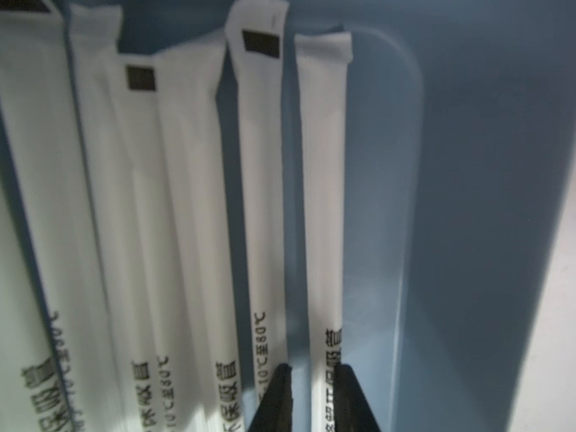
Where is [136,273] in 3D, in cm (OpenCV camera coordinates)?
(-4.0, 1.5, 8.1)

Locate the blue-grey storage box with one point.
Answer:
(467, 189)

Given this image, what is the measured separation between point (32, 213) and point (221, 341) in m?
0.054

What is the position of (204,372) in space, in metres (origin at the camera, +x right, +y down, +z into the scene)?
(-0.025, 0.045, 0.091)

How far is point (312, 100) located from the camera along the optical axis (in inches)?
2.90

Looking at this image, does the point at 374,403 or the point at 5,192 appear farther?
the point at 374,403

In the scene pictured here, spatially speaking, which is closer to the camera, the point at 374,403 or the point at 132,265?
the point at 132,265

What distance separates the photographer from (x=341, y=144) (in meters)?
0.078

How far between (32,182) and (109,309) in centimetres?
3.5

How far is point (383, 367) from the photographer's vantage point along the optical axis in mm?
104

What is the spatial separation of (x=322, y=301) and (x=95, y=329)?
6.4 centimetres

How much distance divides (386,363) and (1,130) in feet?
0.420

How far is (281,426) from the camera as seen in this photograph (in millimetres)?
66

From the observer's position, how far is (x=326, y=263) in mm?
85

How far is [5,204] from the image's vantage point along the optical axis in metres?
0.075

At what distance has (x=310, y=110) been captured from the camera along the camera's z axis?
75 millimetres

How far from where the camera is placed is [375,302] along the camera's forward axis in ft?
0.314
